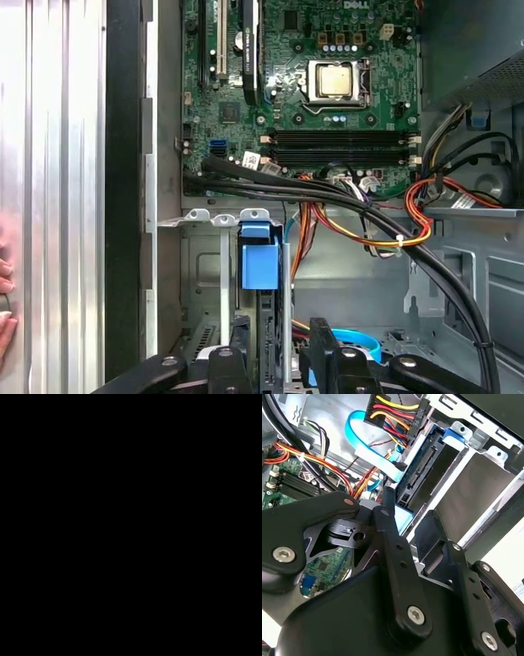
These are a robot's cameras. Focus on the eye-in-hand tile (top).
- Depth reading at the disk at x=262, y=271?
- 19.1 centimetres.
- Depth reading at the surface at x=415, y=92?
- 33.7 centimetres.
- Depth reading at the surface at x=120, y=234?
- 17.4 centimetres.
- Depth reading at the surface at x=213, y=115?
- 33.2 centimetres.
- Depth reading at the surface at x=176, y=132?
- 31.0 centimetres.
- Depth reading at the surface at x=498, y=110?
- 34.2 centimetres.
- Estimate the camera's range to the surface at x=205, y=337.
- 30.3 centimetres.
